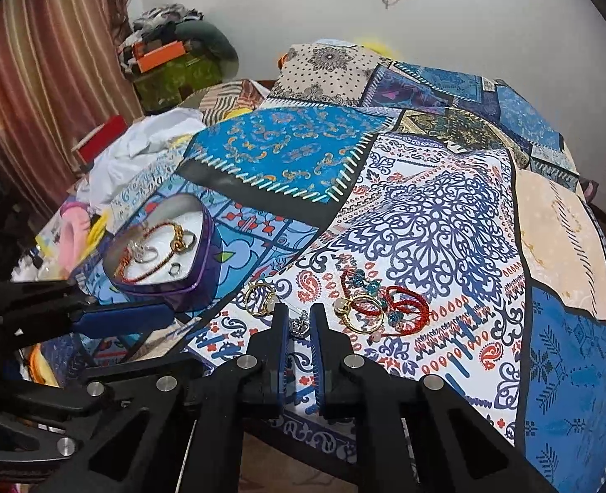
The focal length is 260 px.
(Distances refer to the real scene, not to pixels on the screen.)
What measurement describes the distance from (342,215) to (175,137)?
0.659m

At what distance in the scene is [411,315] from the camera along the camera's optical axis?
11.7 cm

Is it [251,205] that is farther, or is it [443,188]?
[251,205]

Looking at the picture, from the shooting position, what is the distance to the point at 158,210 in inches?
7.80

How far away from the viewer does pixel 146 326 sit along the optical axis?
11.5 centimetres

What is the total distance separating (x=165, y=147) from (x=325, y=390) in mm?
759

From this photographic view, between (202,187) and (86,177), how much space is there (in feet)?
2.387

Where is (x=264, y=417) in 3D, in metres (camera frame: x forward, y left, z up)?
(0.065, 0.011, -0.052)

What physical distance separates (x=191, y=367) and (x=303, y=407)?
49mm

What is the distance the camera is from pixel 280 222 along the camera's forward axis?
21.5cm

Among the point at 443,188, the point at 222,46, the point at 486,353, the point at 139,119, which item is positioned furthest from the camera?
the point at 222,46

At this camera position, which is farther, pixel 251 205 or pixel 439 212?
pixel 251 205

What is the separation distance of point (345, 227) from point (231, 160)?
16.3 cm

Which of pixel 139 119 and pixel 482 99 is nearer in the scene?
pixel 482 99

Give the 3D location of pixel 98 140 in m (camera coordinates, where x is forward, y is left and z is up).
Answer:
(0.780, 0.883, 0.468)

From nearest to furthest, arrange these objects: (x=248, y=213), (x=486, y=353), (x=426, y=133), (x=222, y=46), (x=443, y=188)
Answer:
(x=486, y=353) → (x=443, y=188) → (x=248, y=213) → (x=426, y=133) → (x=222, y=46)

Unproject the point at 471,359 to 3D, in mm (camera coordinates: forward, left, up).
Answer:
(97, -83, -54)

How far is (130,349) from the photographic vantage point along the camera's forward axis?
140 mm

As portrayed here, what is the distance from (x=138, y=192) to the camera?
0.308 metres

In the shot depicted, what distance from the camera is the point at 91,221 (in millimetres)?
492

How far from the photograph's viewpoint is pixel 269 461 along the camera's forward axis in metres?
0.069

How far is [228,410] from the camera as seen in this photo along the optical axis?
0.182ft

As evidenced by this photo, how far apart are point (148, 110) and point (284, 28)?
1.031 m
